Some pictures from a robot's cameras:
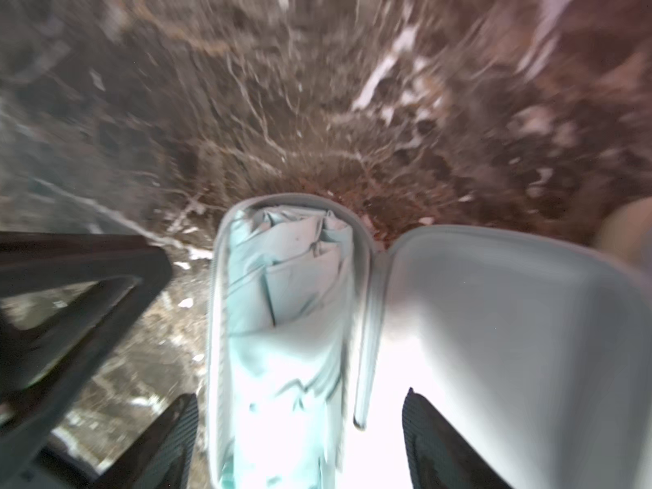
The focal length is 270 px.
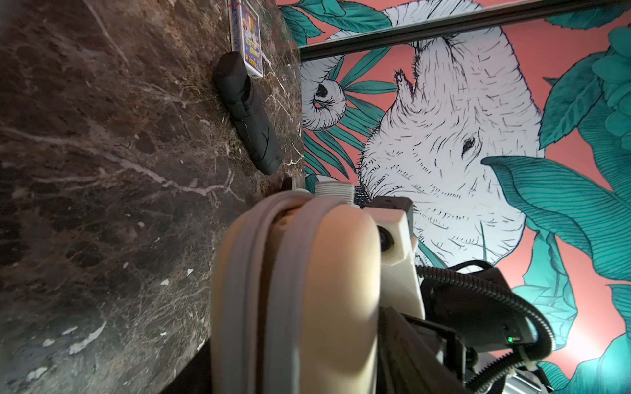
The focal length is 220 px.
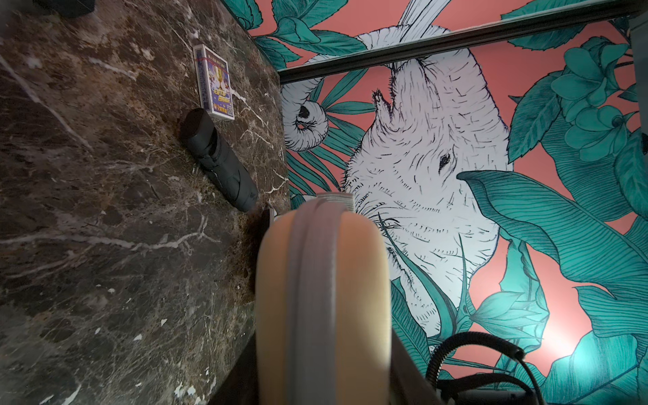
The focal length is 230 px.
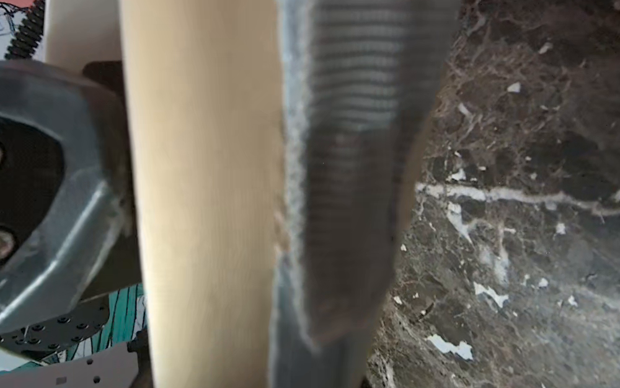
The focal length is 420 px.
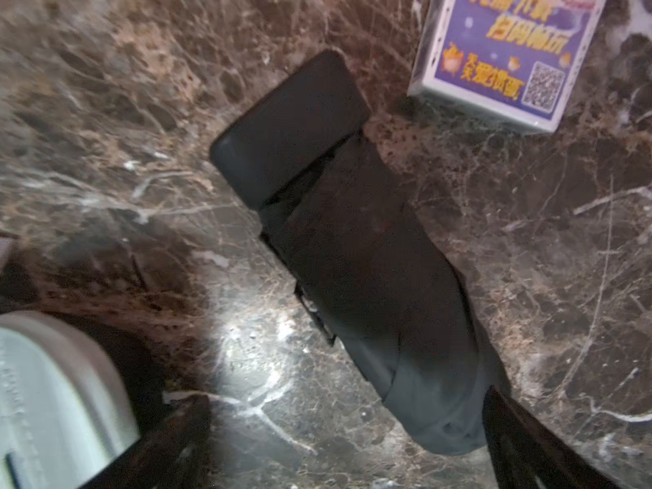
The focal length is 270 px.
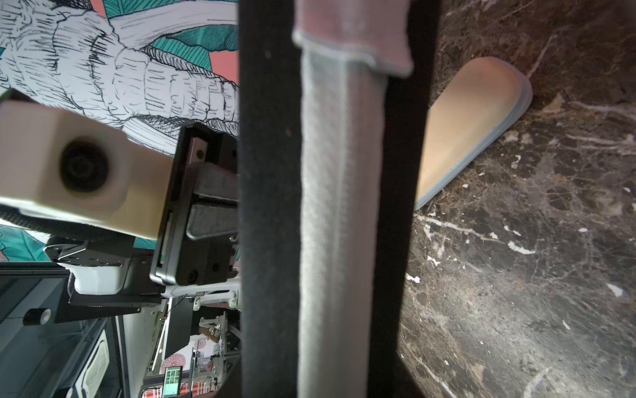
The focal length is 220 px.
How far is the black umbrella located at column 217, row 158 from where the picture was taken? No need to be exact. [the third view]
304 mm.
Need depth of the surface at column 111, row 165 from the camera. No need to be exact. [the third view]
211 mm.
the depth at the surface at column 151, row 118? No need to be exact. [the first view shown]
141 mm.
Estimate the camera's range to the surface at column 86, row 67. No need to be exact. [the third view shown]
197 mm.
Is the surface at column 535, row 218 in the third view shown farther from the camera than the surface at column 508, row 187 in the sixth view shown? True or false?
True.
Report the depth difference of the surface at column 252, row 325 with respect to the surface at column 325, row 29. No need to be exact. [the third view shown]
-165 mm.
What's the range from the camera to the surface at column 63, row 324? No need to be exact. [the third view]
169 mm.
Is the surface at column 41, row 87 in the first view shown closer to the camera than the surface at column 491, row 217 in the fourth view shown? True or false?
True.
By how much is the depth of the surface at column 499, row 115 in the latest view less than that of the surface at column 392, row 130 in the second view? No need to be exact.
489 mm.
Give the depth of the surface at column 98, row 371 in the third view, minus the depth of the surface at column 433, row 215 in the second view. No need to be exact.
-482 mm.
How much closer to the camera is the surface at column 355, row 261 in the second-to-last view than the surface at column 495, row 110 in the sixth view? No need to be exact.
114 mm.
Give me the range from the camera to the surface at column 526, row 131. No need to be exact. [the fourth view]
203 mm.
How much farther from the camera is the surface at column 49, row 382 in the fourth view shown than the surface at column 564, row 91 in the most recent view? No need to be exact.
157 mm.
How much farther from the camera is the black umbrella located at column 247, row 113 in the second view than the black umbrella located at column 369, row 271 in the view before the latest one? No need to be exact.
188 mm.
